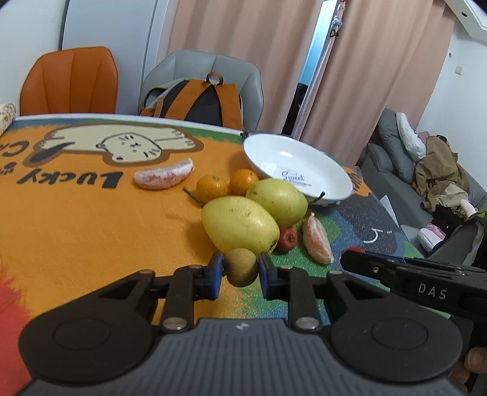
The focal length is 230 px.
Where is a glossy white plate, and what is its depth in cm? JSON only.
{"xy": [274, 156], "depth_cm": 42.4}
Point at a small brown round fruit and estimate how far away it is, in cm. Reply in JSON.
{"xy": [240, 267], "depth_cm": 12.6}
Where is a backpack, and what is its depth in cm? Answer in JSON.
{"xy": [197, 100], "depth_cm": 68.9}
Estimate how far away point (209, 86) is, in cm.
72.2
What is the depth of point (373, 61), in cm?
131.3
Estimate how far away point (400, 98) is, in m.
1.60
